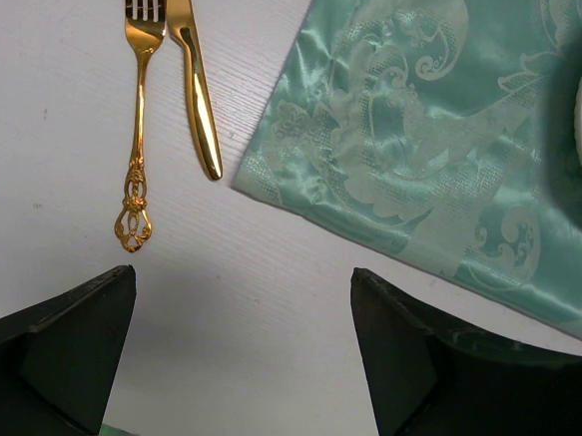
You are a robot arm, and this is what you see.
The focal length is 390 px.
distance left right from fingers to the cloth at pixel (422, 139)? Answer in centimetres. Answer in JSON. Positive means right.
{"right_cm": 13.0}
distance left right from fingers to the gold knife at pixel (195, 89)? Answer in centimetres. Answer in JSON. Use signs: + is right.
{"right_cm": -3.7}
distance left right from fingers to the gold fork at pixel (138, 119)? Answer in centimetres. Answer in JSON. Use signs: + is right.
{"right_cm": -7.6}
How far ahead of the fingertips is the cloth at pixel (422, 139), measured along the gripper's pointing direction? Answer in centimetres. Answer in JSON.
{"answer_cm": 15.8}
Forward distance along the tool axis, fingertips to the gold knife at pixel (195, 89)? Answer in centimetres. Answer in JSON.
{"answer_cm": 16.6}
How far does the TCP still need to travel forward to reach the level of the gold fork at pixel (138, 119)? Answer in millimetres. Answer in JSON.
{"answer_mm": 149}
